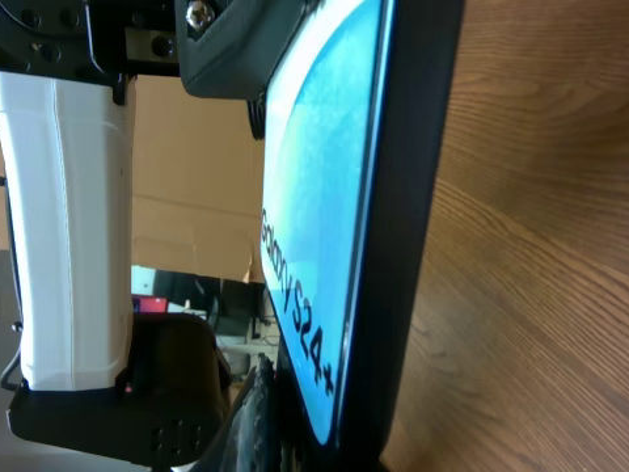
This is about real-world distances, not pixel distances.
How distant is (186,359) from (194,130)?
69.6cm

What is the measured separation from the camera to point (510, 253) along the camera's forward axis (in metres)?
0.404

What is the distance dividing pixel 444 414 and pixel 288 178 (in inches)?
17.25

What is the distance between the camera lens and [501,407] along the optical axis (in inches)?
15.16

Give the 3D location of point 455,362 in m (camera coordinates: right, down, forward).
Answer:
(0.147, 0.132, 0.448)

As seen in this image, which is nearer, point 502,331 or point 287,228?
point 287,228

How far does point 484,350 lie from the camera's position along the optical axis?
1.361ft

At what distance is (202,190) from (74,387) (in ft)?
2.352

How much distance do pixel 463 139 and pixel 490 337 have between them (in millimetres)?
224

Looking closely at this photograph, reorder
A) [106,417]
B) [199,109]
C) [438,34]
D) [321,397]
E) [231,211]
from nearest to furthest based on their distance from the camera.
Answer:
[438,34]
[321,397]
[106,417]
[199,109]
[231,211]

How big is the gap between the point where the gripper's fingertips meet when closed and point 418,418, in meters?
0.447

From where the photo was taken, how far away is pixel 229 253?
0.973m

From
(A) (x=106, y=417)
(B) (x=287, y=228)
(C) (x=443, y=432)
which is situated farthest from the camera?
(C) (x=443, y=432)

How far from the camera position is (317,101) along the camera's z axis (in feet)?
0.221

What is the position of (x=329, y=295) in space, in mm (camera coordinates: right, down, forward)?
(2, 9, 62)

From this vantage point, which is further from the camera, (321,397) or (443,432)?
(443,432)

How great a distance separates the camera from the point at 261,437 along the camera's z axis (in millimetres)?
65

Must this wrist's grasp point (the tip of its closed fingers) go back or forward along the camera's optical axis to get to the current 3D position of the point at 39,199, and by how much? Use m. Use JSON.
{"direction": "forward", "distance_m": 0.109}

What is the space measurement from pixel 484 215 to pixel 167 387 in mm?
342

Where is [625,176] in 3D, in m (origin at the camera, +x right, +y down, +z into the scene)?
(0.228, -0.044, 0.316)

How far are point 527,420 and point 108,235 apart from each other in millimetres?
354

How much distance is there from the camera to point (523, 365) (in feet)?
1.219

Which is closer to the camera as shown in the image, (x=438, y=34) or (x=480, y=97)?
(x=438, y=34)

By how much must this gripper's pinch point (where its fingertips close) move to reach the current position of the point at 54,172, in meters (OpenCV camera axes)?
(-0.122, -0.065, 0.105)

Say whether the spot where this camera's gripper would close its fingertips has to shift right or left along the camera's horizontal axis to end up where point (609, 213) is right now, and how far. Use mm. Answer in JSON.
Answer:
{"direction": "right", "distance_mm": 224}

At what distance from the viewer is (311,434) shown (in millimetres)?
67

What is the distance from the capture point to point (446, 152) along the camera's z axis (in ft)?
1.700
